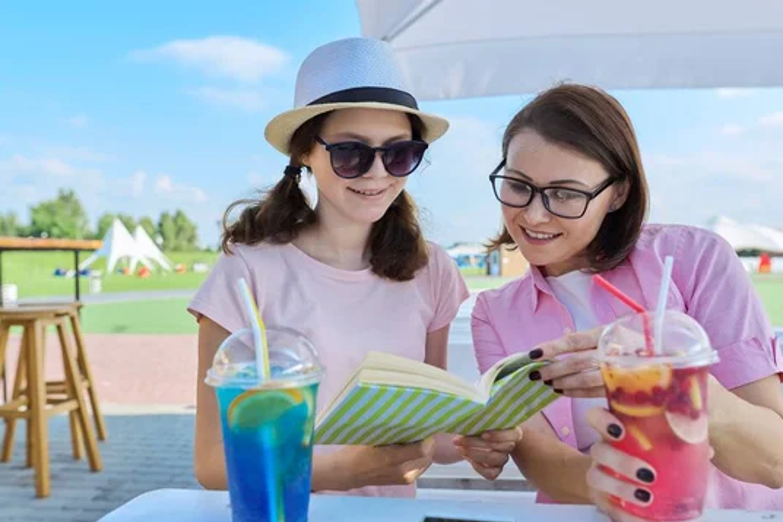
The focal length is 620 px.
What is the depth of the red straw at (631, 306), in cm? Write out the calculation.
Opposite edges: (595, 274), (653, 355)
True span ≈ 11.7 cm
Span in the image = sqrt((653 - 595)^2 + (355 - 274)^2) = 100 px
Distance = focal length * true span / span in the image = 620 * 11.7 / 100 = 72.5 cm
